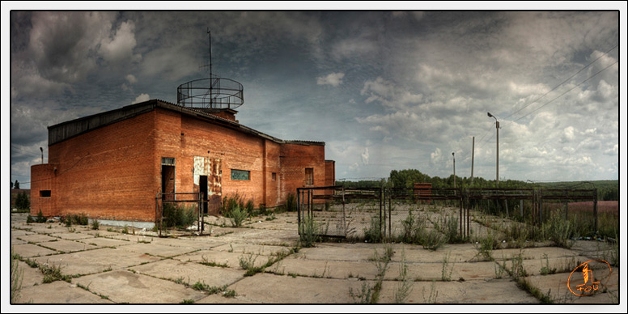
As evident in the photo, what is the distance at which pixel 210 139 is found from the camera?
666 inches

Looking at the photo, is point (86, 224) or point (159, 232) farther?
point (86, 224)

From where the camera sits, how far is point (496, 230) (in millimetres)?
11023

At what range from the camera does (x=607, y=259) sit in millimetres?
6746

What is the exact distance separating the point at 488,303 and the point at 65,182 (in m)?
21.7

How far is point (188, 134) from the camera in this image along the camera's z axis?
50.8 feet

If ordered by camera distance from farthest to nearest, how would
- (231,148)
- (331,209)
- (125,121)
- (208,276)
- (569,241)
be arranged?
(331,209) > (231,148) > (125,121) > (569,241) > (208,276)

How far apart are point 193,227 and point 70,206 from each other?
9.73 metres

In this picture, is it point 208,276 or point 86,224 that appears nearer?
point 208,276

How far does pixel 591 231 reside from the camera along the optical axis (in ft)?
32.5

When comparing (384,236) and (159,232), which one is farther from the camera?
(159,232)

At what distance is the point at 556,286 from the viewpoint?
5.13 m

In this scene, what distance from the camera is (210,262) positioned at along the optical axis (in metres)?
7.12

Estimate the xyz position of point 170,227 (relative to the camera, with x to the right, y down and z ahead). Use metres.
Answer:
(-5.75, 2.84, 13.36)

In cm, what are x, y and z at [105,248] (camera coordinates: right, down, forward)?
(-585, 256, 936)

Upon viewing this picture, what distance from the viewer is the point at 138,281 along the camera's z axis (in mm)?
5879

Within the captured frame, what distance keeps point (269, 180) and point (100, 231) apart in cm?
1140

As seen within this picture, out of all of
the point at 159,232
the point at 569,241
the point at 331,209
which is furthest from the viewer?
the point at 331,209

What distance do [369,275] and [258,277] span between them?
1978 millimetres

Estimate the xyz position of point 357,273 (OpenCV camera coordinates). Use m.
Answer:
(0.79, 2.13, 6.11)

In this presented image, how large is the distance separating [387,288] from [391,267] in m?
1.38

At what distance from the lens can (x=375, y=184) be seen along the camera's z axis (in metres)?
41.5

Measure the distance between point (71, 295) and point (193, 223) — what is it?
859 cm
